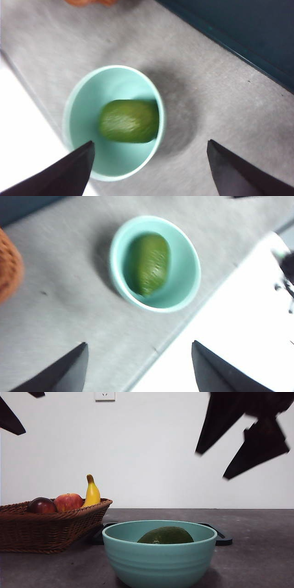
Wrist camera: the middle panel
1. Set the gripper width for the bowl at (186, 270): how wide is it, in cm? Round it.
12 cm
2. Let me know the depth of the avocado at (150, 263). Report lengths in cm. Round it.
29 cm
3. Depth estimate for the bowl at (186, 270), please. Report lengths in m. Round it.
0.32 m
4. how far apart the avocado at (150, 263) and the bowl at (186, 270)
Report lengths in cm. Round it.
6 cm
